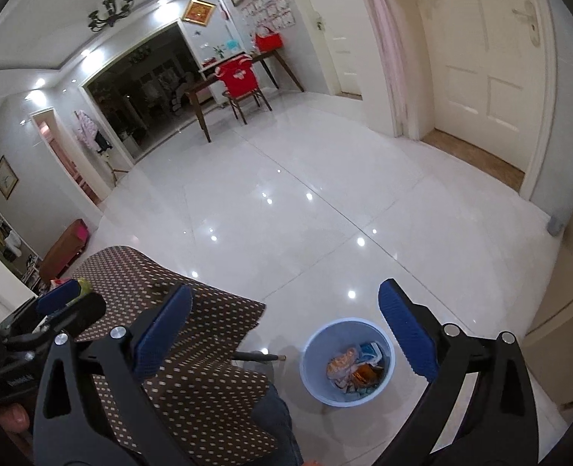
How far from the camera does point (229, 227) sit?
1.44 metres

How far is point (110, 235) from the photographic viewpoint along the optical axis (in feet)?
7.15

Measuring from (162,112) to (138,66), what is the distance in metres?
1.31

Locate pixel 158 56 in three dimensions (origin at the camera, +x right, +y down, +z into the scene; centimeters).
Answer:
(-269.5, -363.7, 332.5)

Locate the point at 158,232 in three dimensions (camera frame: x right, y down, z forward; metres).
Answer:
(-1.056, 0.004, 1.738)

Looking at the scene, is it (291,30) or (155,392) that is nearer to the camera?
(155,392)

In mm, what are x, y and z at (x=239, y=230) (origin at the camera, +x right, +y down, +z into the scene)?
(-277, -12, 1381)

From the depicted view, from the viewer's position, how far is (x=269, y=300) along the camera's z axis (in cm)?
100.8

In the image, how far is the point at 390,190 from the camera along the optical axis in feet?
3.83

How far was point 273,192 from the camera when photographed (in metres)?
1.51

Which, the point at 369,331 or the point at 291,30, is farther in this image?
the point at 291,30

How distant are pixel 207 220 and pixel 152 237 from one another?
597 millimetres

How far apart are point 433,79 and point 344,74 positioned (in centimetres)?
131.0

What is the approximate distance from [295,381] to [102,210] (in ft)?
12.53

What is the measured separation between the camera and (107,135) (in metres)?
3.18

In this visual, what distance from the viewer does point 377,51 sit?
3.261 ft

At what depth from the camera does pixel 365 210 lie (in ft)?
3.75

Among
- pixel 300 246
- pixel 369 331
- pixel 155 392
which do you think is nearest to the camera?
pixel 155 392

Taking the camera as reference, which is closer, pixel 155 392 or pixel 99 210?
pixel 155 392

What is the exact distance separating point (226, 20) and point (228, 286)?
456.5cm

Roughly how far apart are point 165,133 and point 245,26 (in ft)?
8.87

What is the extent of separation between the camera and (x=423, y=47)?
887 mm

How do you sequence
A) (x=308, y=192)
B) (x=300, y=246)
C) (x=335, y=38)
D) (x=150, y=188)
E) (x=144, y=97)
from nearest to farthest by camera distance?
(x=300, y=246)
(x=308, y=192)
(x=335, y=38)
(x=150, y=188)
(x=144, y=97)
